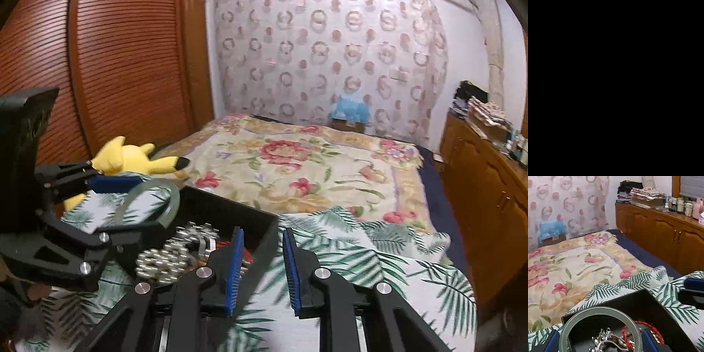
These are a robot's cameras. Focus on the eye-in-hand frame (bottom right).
Depth estimate for the black square box near column 656, row 314, please. Give it in centimetres. Answer: ~18.8 cm
Camera-to-spot at pixel column 599, row 323 range? Give it in centimetres. Answer: ~18.5 cm
Which is closer to where the photo was taken from, the spot at pixel column 626, row 201 or the spot at pixel column 684, row 187? Answer: The spot at pixel column 684, row 187
Estimate, in the real 3D scene, the distance from the spot at pixel column 684, row 187 to the black square box near column 656, row 314. Give it in centimetres. Answer: ~191.2 cm
Give me the direct distance from the spot at pixel column 626, row 201 to the spot at pixel column 637, row 271. Give it in centimetres. Answer: ~144.6 cm
